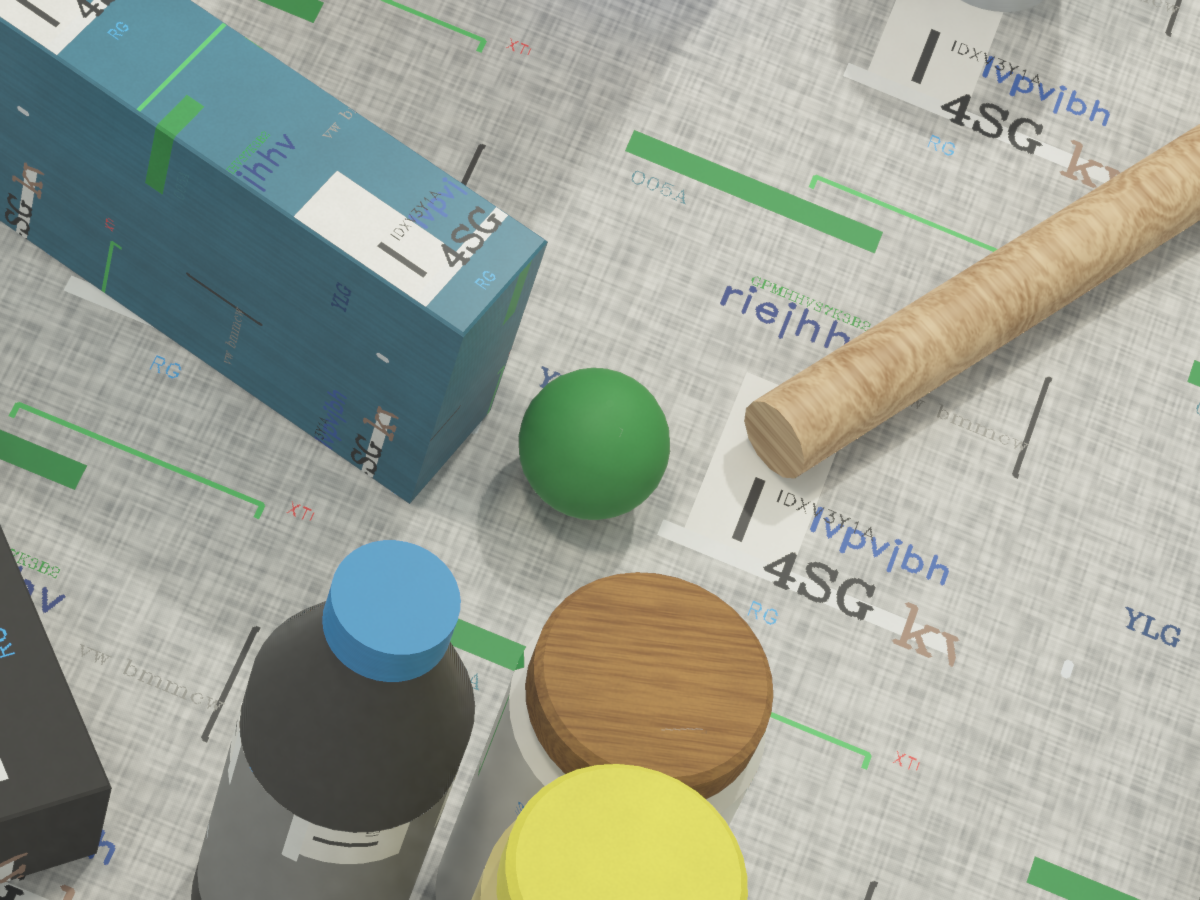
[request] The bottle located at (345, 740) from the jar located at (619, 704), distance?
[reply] 66 millimeters
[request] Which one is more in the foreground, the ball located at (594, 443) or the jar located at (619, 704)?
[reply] the jar
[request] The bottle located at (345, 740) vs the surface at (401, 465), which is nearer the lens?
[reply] the bottle located at (345, 740)
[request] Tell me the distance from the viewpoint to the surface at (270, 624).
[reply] 1113 millimeters
